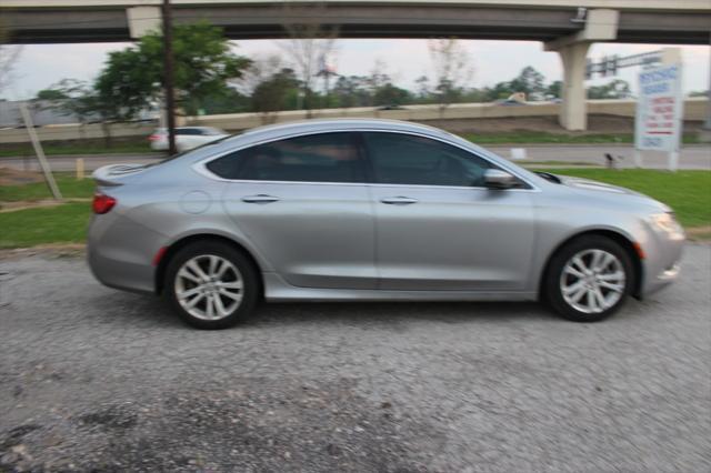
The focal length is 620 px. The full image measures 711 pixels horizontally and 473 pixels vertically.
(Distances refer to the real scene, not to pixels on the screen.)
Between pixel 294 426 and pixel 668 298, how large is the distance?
4126mm

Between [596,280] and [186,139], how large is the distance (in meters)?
27.0

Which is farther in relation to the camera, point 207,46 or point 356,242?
point 207,46

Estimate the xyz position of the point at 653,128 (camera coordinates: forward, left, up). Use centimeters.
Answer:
(1535, -742, 270)

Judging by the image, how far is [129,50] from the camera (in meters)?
37.9

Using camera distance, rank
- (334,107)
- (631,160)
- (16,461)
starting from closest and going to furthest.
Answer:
1. (16,461)
2. (631,160)
3. (334,107)

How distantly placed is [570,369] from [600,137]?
141 feet

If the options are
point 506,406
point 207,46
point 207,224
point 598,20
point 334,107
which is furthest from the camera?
point 334,107

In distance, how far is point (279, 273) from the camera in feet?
15.9

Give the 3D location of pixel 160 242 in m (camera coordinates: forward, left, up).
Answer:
(4.75, 1.50, -0.05)

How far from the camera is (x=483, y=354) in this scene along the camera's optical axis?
437 cm

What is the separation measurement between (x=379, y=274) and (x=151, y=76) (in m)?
35.9

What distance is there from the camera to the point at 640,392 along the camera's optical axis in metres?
3.82

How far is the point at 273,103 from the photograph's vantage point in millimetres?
44000

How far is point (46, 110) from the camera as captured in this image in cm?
4112

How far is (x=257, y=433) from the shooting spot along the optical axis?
325 cm

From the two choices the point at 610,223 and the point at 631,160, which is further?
the point at 631,160

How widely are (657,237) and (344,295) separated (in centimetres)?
262

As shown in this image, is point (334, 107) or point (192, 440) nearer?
point (192, 440)

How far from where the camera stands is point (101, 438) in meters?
3.19

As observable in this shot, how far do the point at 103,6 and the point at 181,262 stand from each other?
1584 inches

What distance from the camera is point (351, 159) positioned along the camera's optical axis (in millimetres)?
4996

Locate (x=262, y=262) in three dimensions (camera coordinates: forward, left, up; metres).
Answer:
(4.81, 0.72, -0.20)
